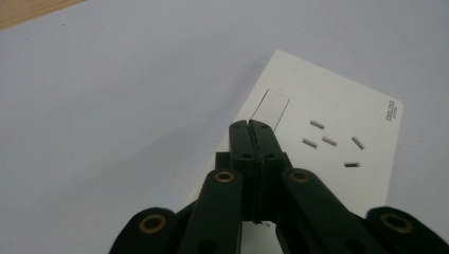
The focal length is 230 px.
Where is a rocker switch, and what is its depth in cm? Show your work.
Position in the image: (270, 108)
Edge pixels: (259, 103), (281, 114)
Span in the image = √((281 − 259)² + (114 − 103)²) = 25 px
Physical span ≈ 1.4 cm
Distance = focal length × physical span / span in the image = 230 × 1.4 / 25 = 12.9 cm
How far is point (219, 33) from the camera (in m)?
0.187
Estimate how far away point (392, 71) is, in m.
0.179
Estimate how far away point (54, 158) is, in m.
0.135
